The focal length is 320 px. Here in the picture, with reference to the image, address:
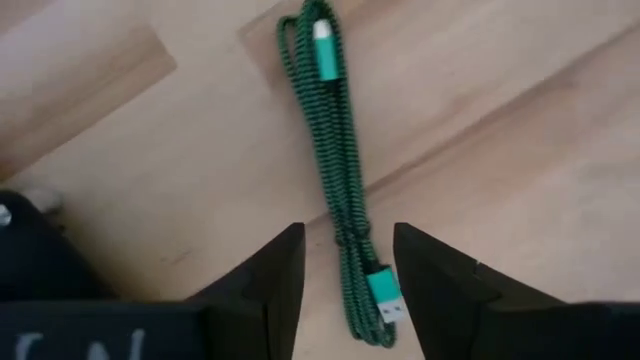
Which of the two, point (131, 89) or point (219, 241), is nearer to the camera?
point (131, 89)

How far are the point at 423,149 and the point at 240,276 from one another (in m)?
0.124

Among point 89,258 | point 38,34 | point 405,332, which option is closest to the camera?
point 38,34

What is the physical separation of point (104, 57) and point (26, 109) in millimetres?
41

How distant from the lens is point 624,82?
0.553 ft

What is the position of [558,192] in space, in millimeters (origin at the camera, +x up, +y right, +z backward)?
(-5, 132, -180)

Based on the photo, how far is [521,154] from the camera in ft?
0.563

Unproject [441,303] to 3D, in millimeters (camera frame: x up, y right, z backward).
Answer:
(-28, 27, -74)

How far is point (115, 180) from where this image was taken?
15.1cm

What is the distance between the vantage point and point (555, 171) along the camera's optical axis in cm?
17.6

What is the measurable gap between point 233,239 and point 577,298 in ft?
0.692

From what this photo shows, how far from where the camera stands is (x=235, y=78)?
0.146 meters

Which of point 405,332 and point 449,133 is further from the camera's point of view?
point 405,332

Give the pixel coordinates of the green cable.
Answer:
(335, 170)

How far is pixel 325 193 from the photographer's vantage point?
152mm

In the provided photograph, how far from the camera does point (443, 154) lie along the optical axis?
16.7 centimetres

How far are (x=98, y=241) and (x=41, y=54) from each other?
86 millimetres

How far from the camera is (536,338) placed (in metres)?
0.046
